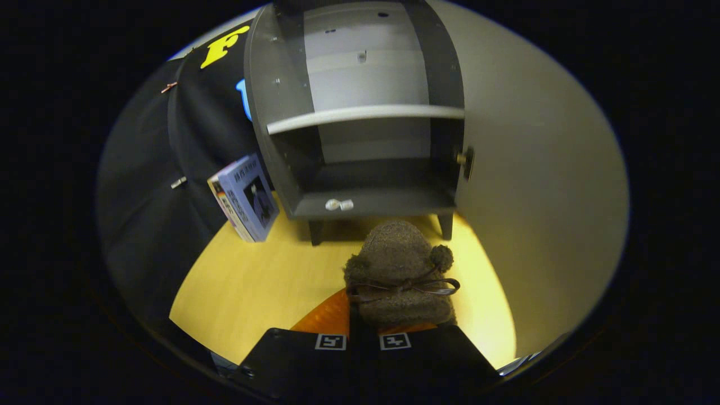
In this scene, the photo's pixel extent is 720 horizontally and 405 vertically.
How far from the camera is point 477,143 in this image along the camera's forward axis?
226 mm

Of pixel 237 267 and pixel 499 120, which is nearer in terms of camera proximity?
pixel 499 120

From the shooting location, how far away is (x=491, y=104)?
16.0 centimetres

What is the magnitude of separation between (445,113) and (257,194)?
0.490 m

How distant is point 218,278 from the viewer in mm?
327

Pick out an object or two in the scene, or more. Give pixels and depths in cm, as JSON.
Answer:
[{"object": "open cabinet", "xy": [360, 112], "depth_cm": 24.1}]

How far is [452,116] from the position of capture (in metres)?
0.238

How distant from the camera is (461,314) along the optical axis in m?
0.233

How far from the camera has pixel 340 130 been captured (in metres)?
0.504

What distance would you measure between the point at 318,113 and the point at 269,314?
0.416 metres

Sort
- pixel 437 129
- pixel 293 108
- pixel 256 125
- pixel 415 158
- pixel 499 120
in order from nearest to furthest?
1. pixel 499 120
2. pixel 256 125
3. pixel 293 108
4. pixel 437 129
5. pixel 415 158

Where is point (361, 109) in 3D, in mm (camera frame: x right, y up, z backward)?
(-5, 172, -239)

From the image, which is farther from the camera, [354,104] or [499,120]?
[354,104]

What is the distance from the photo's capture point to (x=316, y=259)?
38.5cm

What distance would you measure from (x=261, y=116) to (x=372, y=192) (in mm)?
273

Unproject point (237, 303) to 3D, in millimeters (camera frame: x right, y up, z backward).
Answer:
(-272, -230, -273)

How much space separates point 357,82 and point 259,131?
0.344 meters

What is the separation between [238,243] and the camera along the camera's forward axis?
444 mm
